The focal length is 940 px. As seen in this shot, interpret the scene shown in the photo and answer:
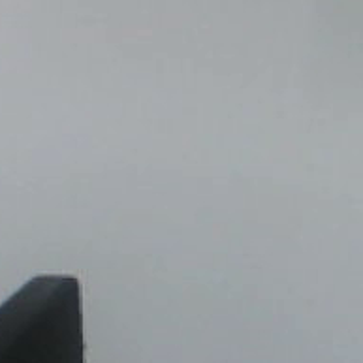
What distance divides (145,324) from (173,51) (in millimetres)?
145

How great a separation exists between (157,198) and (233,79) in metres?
0.07

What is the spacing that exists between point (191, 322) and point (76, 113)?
124 mm

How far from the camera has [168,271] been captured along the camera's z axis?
39.3cm

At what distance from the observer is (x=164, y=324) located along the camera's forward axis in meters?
0.38

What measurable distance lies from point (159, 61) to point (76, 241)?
10.4 centimetres

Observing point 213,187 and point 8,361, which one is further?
point 213,187

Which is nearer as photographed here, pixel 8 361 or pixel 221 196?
pixel 8 361

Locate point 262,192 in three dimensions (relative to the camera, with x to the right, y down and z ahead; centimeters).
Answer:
(3.5, 0.5, 40.8)

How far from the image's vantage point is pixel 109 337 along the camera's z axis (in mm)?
381

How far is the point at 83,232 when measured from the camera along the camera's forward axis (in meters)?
0.41

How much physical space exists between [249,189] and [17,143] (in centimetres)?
11.0

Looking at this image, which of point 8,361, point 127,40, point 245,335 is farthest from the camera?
point 127,40

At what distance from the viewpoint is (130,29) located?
476 mm

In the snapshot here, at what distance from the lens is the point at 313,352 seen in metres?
0.36

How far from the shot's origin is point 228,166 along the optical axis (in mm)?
419

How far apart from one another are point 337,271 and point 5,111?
0.582 feet

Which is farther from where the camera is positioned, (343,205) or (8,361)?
(343,205)

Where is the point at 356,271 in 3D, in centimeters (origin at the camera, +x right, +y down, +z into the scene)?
(7.1, 3.7, 38.0)

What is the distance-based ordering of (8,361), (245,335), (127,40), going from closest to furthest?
(8,361) → (245,335) → (127,40)

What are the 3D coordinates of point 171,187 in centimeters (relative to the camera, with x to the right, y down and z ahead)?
(-0.4, 0.2, 41.7)

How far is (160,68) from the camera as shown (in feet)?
1.50

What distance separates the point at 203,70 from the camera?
0.45 meters
